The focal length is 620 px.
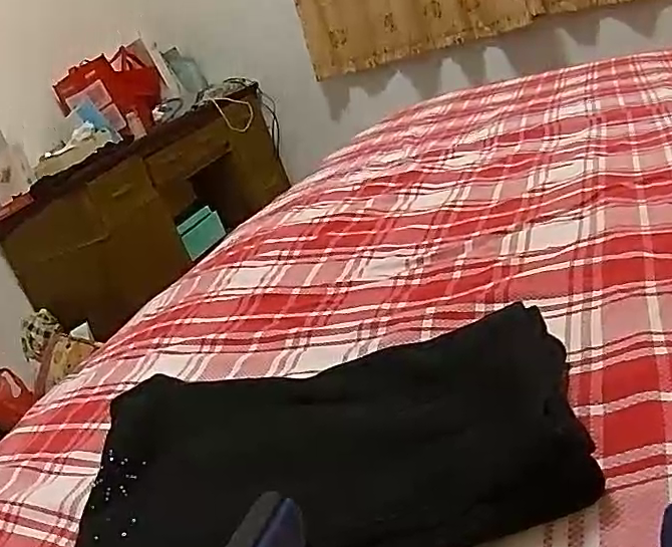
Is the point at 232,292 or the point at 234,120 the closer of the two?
the point at 232,292

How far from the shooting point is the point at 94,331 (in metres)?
1.950

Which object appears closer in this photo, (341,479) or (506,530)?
(506,530)

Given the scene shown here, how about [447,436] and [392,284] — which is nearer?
[447,436]

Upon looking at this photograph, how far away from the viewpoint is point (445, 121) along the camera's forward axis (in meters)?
1.172

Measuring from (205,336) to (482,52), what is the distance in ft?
6.651

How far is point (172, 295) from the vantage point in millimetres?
742

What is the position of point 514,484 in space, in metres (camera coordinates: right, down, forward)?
(0.079, 0.095, 0.260)

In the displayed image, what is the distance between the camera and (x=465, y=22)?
218.9 cm

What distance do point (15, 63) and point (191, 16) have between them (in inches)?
34.43

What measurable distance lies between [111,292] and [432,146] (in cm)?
124.8

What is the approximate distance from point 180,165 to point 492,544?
6.838 feet

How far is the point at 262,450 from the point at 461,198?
1.410 ft

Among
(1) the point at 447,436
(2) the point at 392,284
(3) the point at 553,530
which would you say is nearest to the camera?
(3) the point at 553,530

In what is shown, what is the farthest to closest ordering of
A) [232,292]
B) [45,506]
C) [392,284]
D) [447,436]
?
[232,292]
[392,284]
[45,506]
[447,436]

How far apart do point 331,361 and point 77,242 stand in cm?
161.2

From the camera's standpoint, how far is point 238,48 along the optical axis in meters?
2.617

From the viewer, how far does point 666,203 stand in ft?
1.641

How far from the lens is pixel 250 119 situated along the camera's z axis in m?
2.523

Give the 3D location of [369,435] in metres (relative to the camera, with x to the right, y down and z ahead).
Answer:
(0.017, 0.089, 0.333)

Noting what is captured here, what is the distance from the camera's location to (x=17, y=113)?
6.777ft

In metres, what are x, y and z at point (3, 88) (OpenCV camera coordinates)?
(-1.281, -0.706, 2.019)

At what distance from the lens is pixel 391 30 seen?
2305 mm
